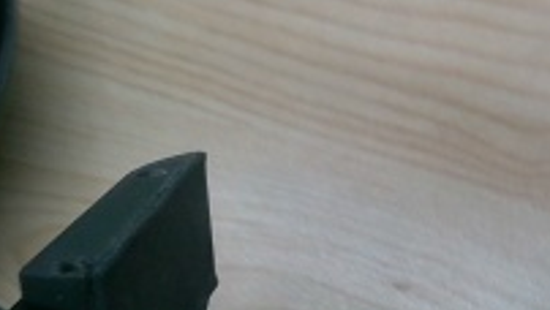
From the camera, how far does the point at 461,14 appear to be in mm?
150

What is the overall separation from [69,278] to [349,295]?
6.4cm

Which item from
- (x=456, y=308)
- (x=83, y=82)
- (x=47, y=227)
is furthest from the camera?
(x=83, y=82)

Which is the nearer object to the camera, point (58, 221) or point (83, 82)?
point (58, 221)

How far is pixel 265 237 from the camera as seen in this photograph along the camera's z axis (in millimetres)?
128

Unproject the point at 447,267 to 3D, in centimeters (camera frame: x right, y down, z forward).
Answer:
(3.5, 2.3, 11.4)

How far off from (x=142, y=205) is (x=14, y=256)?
7.3 centimetres

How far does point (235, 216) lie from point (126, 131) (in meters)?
0.038

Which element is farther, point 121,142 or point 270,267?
point 121,142

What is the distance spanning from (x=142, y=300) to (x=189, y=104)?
83 millimetres

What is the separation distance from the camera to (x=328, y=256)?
0.122 metres

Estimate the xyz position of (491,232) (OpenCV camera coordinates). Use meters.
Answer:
(0.044, 0.016, 0.116)

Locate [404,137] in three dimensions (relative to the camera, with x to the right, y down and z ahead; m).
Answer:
(0.030, -0.004, 0.133)

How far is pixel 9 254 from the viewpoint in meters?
0.140

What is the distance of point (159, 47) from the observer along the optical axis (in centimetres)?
16.6

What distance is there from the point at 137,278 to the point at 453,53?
101 millimetres

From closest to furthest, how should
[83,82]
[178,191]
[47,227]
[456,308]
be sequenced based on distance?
1. [178,191]
2. [456,308]
3. [47,227]
4. [83,82]

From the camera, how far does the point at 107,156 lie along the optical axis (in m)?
0.149

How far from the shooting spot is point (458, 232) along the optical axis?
0.118 meters

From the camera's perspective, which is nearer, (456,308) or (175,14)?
(456,308)

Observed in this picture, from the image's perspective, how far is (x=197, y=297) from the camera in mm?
91

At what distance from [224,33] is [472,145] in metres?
0.074

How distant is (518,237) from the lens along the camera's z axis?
11.4cm
